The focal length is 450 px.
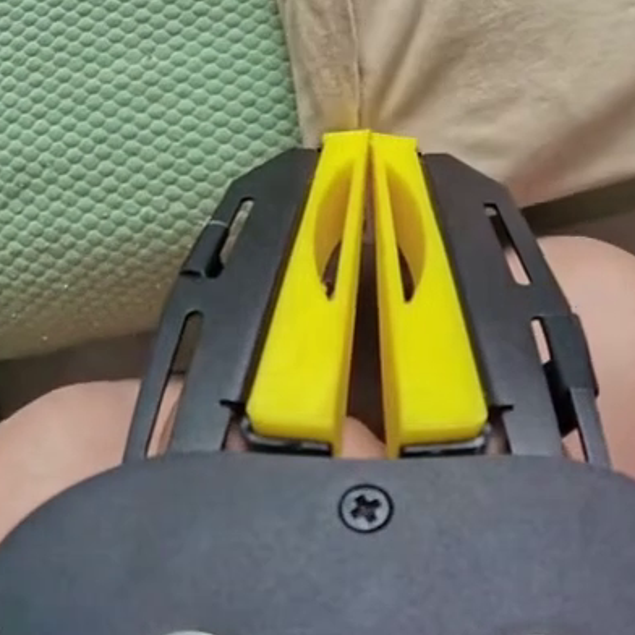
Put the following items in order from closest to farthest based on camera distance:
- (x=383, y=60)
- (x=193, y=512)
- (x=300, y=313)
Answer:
(x=193, y=512) < (x=300, y=313) < (x=383, y=60)

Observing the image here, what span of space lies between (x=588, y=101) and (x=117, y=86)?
22.2 centimetres

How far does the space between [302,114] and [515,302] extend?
0.131m

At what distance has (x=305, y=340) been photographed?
0.262 ft

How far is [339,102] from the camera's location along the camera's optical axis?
16.7cm

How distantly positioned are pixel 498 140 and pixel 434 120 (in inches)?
1.27

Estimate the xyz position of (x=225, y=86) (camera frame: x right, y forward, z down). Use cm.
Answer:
(-4.1, 17.2, -9.3)

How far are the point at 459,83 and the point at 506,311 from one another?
13.3cm

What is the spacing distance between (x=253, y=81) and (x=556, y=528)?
182 millimetres

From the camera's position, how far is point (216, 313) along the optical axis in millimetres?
83

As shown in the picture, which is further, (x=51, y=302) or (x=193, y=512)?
(x=51, y=302)

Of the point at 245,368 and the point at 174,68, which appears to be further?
the point at 174,68

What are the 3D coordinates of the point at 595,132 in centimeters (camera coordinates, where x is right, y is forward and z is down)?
(14.0, 18.7, -8.5)

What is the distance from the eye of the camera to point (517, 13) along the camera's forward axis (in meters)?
0.157

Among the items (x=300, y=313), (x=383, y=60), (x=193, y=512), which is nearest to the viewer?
(x=193, y=512)

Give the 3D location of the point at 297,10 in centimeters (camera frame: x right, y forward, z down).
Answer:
(-1.1, 15.6, -12.2)

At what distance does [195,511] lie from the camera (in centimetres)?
5.8

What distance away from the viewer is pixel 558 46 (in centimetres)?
16.4

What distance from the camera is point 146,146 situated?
175mm

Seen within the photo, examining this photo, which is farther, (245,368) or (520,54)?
(520,54)

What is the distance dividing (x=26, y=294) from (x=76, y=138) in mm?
77

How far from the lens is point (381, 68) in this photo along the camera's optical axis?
0.164 meters

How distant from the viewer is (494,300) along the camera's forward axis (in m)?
0.081
